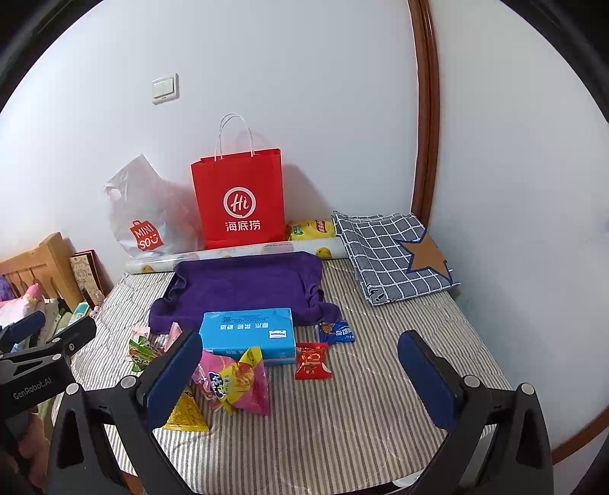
As far as I can tell, the spot at column 463, row 109 is 416 mm from the camera.
How much farther the spot at column 185, row 239 is than the spot at column 495, row 268 from the camera: 175 mm.
Measured from the camera, the spot at column 380, row 126 is 602 mm away.
Of the spot at column 255, row 285 and the spot at column 432, row 329, nearest the camera position is the spot at column 432, row 329.
Along the camera's viewing axis, the spot at column 251, row 338 is 340 mm out.
